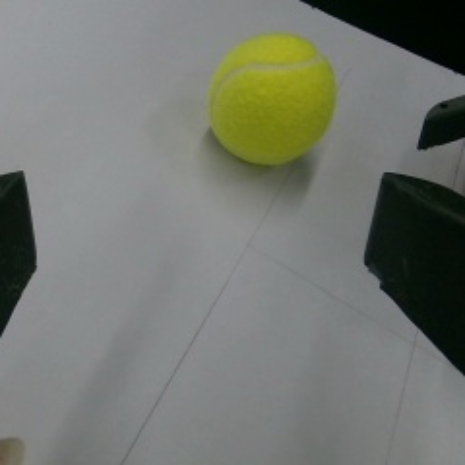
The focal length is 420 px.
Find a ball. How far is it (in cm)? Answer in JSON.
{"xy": [272, 95], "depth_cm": 19.7}
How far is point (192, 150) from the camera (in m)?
0.24
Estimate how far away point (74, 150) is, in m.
0.23
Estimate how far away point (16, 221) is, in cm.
9.1
